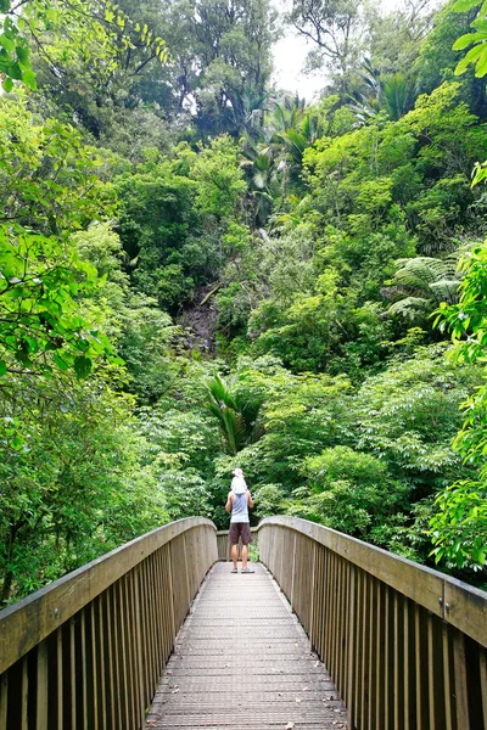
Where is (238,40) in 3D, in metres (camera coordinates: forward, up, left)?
(33.81, 22.20, 0.37)

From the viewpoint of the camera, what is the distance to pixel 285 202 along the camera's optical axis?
84.5 ft

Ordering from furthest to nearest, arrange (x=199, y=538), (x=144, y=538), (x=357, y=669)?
(x=199, y=538)
(x=144, y=538)
(x=357, y=669)

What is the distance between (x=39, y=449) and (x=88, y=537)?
2.08 metres

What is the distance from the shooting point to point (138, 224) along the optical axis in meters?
25.0

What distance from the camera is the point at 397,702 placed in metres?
1.76

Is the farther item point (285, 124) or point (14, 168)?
point (285, 124)

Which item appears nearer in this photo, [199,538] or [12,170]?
[12,170]

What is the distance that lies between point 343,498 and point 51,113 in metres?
22.4

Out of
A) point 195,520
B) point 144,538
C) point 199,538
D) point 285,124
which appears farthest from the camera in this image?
point 285,124

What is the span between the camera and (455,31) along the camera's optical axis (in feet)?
63.5

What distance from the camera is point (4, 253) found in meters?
2.03

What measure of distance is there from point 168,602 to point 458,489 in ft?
8.06

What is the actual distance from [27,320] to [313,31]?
38817mm

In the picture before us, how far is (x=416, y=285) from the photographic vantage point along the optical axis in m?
15.9

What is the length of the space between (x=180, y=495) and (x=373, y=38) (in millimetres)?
31686

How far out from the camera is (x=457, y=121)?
18594 mm

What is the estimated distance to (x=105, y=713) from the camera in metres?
1.88

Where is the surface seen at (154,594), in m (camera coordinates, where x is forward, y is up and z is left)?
(3.21, -1.49, 0.58)

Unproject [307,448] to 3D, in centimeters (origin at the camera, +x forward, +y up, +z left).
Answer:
(1291, -218, -167)

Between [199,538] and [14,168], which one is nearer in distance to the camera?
[14,168]

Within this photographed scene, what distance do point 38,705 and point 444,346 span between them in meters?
12.9

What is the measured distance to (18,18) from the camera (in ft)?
7.39
